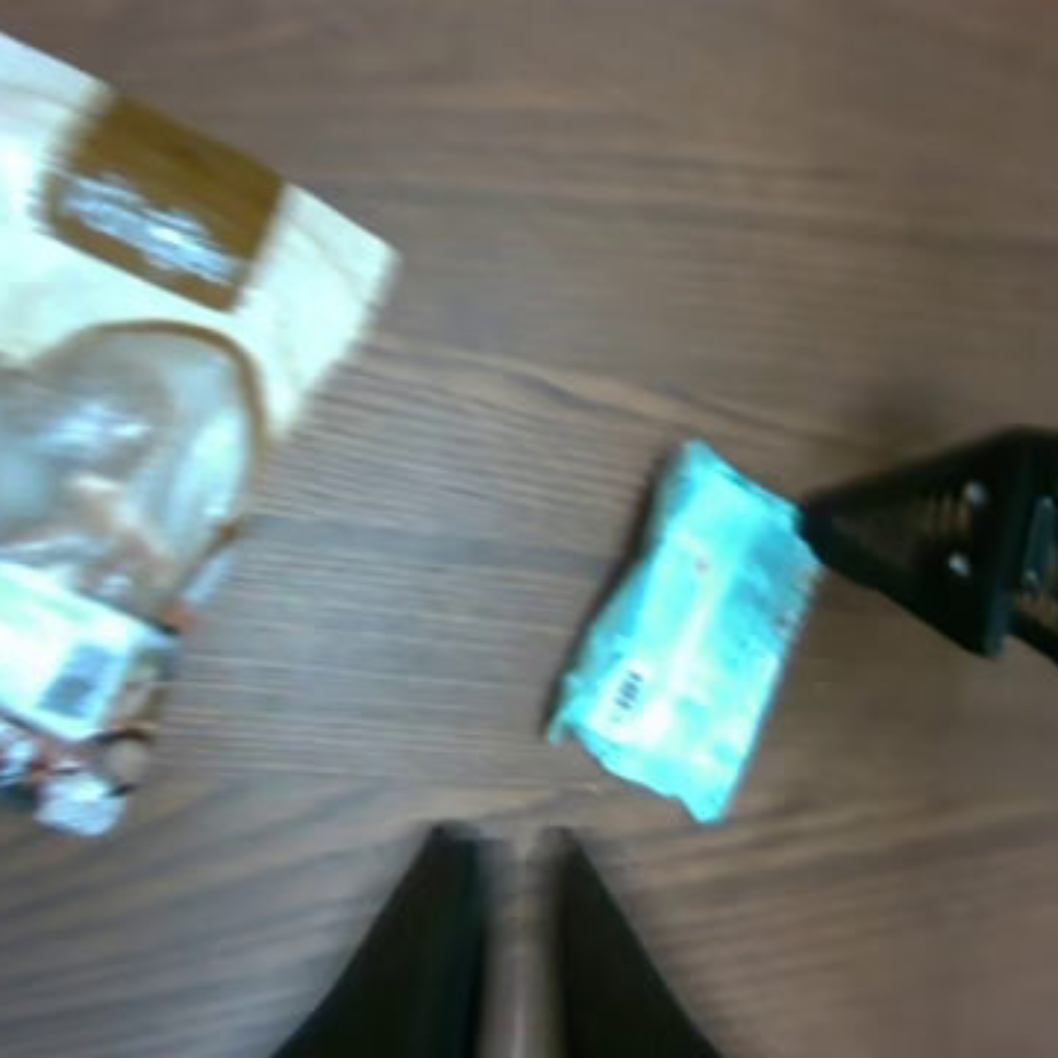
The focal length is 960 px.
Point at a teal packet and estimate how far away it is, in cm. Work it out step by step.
Location: (668, 686)
Endpoints: (626, 781), (769, 491)
Size in pixels = sqrt((769 - 626)^2 + (781 - 491)^2) = 323 px
Real size: about 12.3 cm
Distance from the camera = focal length * real size / size in pixels = 960 * 12.3 / 323 = 36.6 cm
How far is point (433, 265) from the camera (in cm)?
36.7
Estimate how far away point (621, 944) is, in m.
0.068
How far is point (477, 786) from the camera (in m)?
0.348
